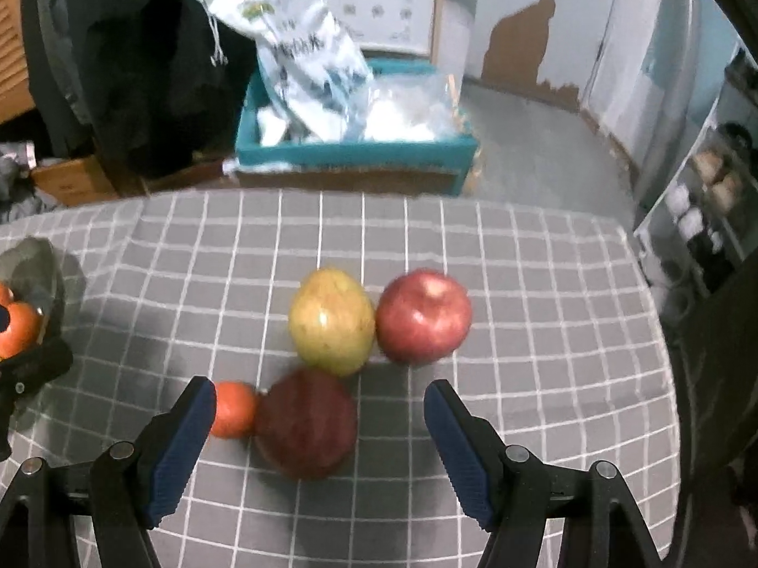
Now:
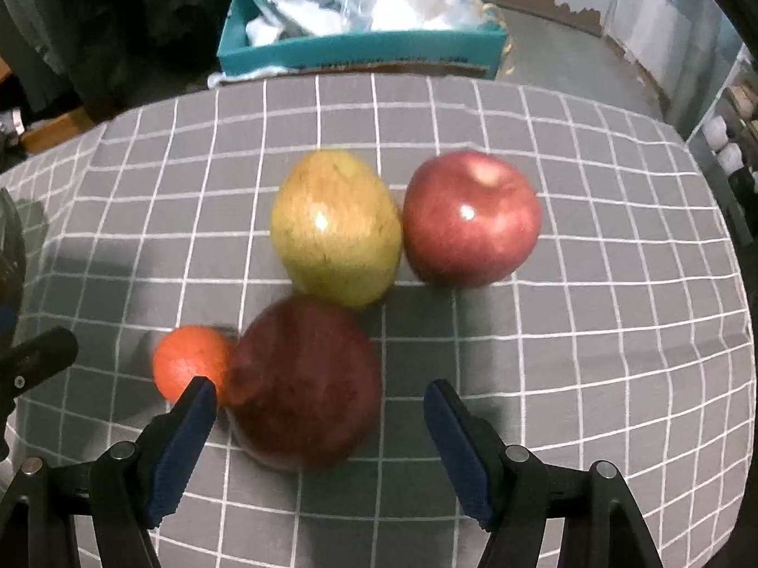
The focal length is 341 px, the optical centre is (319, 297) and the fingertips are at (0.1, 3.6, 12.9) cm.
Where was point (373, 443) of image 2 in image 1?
[350, 467]
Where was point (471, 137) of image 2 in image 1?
[433, 249]
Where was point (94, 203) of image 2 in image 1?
[136, 272]
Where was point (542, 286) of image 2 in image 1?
[476, 363]
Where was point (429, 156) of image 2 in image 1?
[398, 272]
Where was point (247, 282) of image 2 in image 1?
[263, 352]
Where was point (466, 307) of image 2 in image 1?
[417, 378]
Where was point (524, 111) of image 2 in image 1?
[478, 226]
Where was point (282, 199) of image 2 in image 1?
[300, 305]
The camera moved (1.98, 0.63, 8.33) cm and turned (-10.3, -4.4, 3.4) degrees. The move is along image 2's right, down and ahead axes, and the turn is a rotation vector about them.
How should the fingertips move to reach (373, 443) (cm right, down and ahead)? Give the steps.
Match in image 1: (350, 467)
Lens distortion: too large to triangulate
Estimated depth ~ 16.2 cm
Right of the camera ~ 2.8 cm
Down from the camera ~ 7.5 cm
Offset = (right, down, depth) - fingertips = (2.8, 7.5, 16.2) - (0.1, 3.6, 12.9) = (2.7, 3.9, 3.3) cm
Between the fingers? no
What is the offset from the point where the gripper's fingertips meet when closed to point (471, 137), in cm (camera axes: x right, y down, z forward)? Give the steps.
Match in image 1: (433, 249)
Lens distortion: too large to triangulate
Estimated depth ~ 20.2 cm
Right of the camera ~ 10.6 cm
Down from the camera ~ -11.2 cm
Offset = (right, down, depth) - fingertips = (10.6, -11.2, 20.2) - (0.1, 3.6, 12.9) = (10.5, -14.8, 7.3) cm
Between the fingers? no
